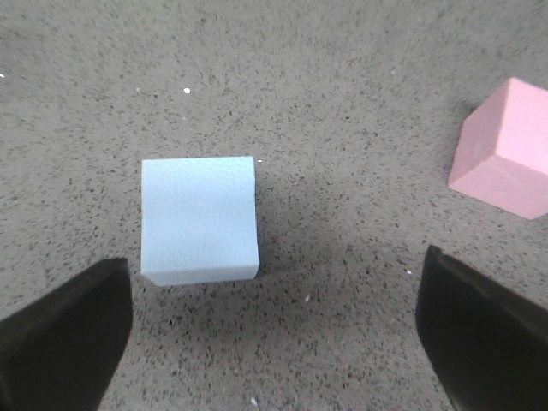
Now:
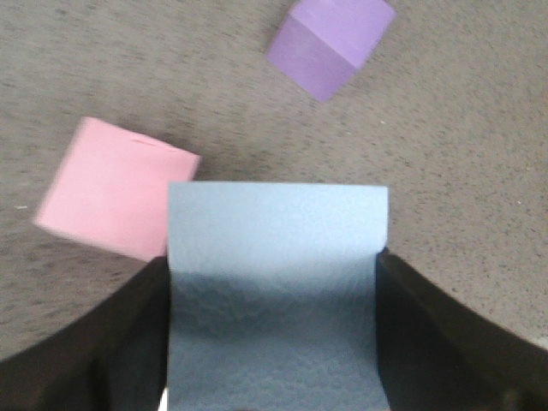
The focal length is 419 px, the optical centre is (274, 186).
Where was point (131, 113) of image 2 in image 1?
[487, 97]
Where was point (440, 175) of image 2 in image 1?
out of view
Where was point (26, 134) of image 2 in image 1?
[413, 110]
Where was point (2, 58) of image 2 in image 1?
[388, 55]
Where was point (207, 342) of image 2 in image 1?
out of view
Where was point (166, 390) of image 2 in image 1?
out of view
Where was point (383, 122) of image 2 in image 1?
out of view
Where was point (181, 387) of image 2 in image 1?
out of view
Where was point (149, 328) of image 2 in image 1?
on the gripper
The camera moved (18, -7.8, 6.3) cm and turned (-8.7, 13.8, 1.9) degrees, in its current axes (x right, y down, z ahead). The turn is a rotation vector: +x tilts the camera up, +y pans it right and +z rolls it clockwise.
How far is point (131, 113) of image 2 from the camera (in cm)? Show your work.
In image 1: (487, 97)
Lens distortion: small
Without the rotation = (487, 97) rotated by (8.7, -13.8, -1.9) degrees = (374, 33)
Parallax in x = 374 − 131 = 243 px
Pixels from centre = 374 − 274 = 100 px
Depth = (focal length × move right − pixels from centre × move ahead) / parallax = (419 × 18 − 100 × 6.3) / 243 = (7542 − 630) / 243 = 6912 / 243 = 28.4 cm
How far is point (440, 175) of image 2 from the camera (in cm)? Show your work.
In image 1: out of view, so can't triangulate
Depth by eye ≈ 35.8 cm
